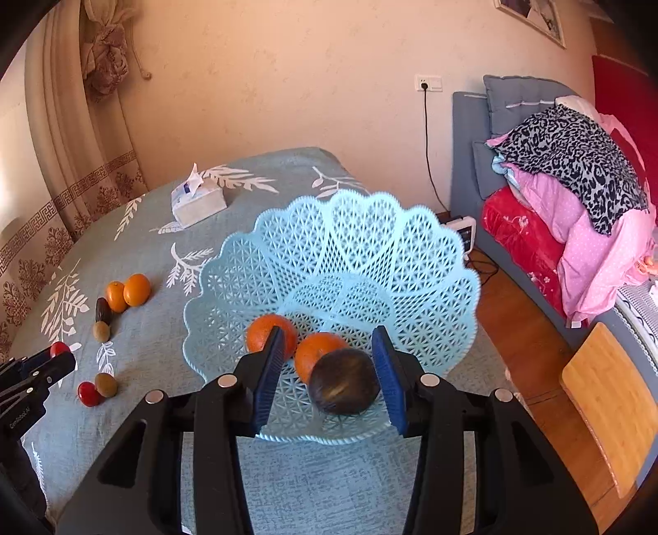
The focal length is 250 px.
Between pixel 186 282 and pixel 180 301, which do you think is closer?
pixel 180 301

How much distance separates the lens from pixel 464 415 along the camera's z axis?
0.06 meters

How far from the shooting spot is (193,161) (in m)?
1.02

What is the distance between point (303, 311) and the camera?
0.22 m

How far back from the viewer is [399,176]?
1319 millimetres

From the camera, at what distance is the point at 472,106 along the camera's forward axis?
101.2 cm

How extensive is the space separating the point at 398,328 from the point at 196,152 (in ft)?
3.97

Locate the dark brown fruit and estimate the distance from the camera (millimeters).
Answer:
(344,388), 119 millimeters

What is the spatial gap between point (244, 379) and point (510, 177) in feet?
4.52

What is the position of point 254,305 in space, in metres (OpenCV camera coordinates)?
(-0.066, 0.032, 0.226)

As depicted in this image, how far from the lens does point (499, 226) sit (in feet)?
3.44

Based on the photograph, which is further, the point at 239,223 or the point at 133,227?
the point at 133,227

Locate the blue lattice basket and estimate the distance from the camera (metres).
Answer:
(354, 247), 0.248 metres

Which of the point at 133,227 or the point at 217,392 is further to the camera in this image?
the point at 133,227

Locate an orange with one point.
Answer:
(319, 356)

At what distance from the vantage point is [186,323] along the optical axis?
16.8cm

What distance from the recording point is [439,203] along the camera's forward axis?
4.852 feet

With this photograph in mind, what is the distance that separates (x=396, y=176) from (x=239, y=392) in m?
1.43

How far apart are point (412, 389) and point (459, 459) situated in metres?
0.03

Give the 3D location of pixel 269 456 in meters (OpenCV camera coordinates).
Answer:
(-0.037, 0.123, 0.131)
